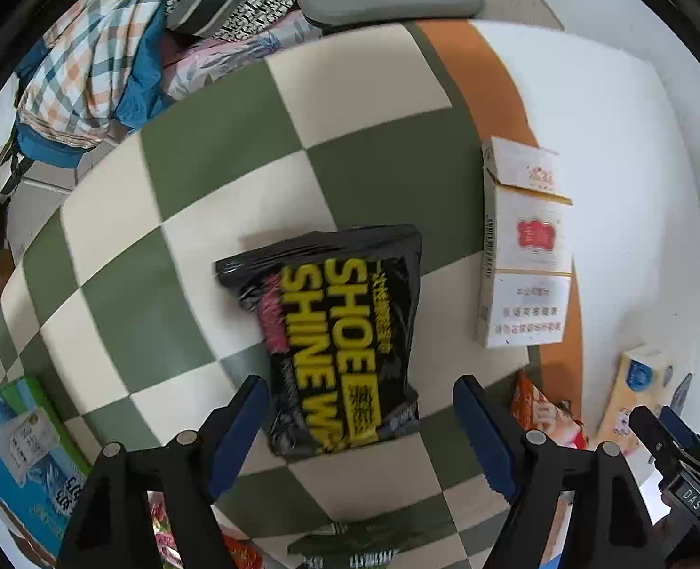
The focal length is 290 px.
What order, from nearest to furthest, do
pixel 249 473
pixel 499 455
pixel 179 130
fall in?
pixel 499 455, pixel 179 130, pixel 249 473

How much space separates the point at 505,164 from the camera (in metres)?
0.104

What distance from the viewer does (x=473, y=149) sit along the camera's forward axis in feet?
0.359

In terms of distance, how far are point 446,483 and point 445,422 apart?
49 millimetres

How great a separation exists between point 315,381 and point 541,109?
17.5 cm

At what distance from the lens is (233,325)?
11.4cm

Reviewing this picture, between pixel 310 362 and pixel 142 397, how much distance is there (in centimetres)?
10.1

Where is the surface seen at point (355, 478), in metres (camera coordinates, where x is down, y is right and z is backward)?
(0.103, 0.002, -0.129)

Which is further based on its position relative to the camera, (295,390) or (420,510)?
(420,510)

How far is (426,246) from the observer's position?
11.4 centimetres

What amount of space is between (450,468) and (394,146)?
16.7cm

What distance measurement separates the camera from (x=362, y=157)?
108 millimetres

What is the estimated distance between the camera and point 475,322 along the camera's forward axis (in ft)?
0.395

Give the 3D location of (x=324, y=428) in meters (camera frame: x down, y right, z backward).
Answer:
(0.063, -0.012, -0.115)

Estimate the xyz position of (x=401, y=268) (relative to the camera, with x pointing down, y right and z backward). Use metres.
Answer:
(-0.006, 0.019, -0.105)

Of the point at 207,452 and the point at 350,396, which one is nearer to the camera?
the point at 207,452

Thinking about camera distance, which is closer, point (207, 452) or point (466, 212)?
point (207, 452)

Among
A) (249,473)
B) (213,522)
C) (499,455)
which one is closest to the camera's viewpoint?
(213,522)

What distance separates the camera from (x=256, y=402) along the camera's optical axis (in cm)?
9.5

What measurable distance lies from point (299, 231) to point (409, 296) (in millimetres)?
49

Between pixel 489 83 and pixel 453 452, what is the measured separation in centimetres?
19.3

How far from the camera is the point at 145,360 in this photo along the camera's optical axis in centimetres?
11.4

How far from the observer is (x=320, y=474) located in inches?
5.01
